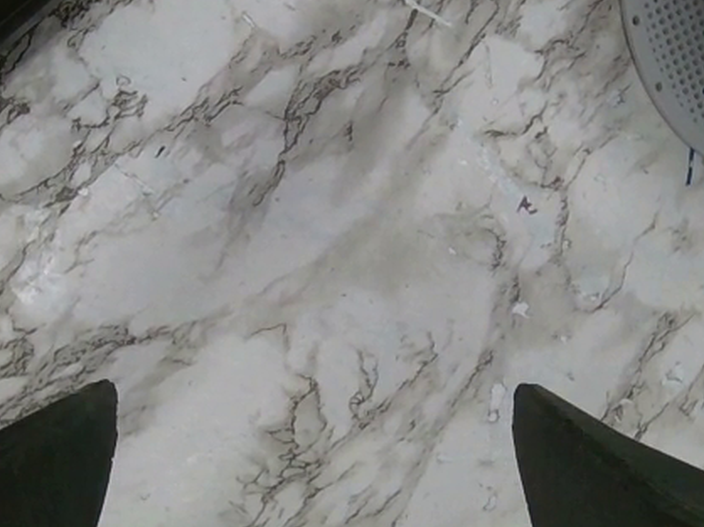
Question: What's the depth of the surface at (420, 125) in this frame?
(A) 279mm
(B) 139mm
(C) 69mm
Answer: (A) 279mm

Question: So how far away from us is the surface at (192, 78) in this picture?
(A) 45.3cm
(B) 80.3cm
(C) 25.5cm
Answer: (C) 25.5cm

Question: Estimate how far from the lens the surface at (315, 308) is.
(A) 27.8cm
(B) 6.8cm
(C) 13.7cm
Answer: (A) 27.8cm

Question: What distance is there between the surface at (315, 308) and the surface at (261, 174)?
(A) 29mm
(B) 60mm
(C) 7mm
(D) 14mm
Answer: (B) 60mm

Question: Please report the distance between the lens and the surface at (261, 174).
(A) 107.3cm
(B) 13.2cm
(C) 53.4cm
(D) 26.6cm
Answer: (D) 26.6cm

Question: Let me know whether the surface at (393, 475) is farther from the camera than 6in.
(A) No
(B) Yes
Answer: (B) Yes

